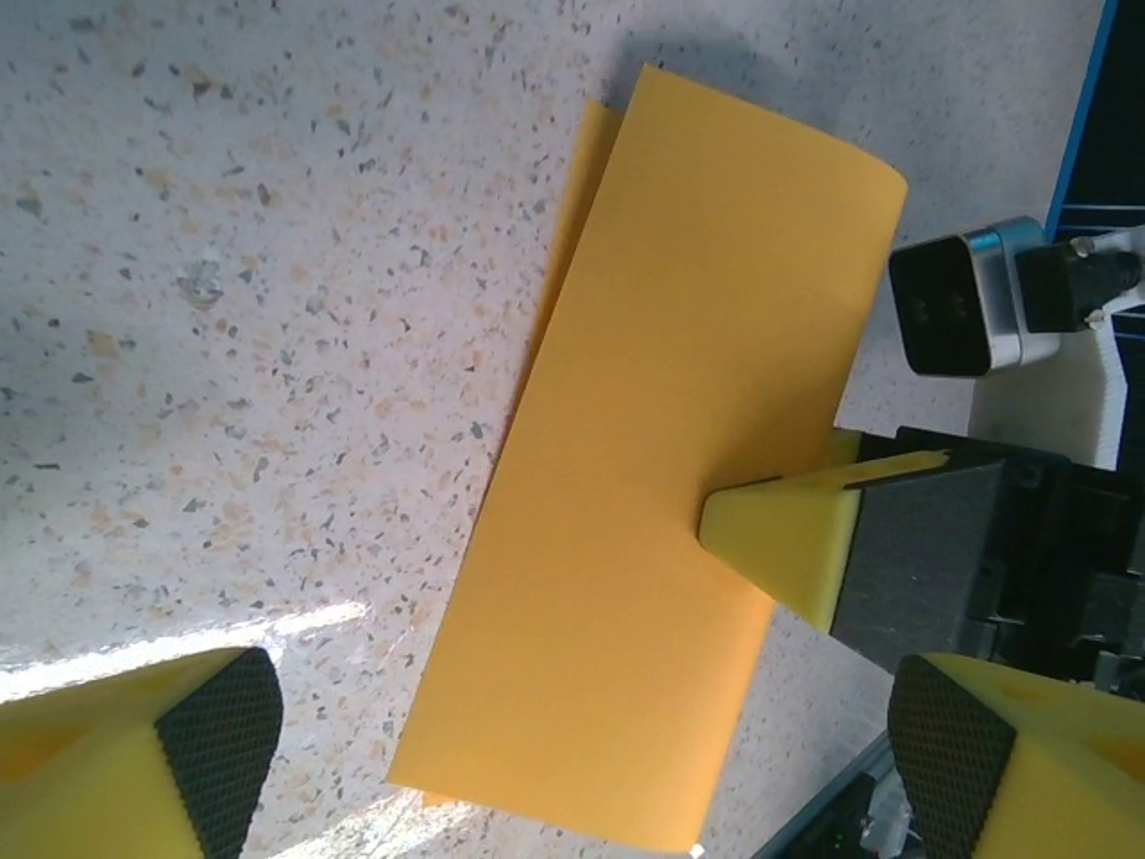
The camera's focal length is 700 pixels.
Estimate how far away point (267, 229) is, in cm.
12.8
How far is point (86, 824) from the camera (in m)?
0.060
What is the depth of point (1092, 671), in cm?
16.4
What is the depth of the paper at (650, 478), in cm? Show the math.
True size ≈ 19.8 cm
Edges: (548, 823), (761, 109)
Apparent size = √((761 − 548)² + (823 − 109)²) = 745 px
Distance from the camera = focal length × true size ÷ apparent size = 700 × 19.8 ÷ 745 = 18.6 cm
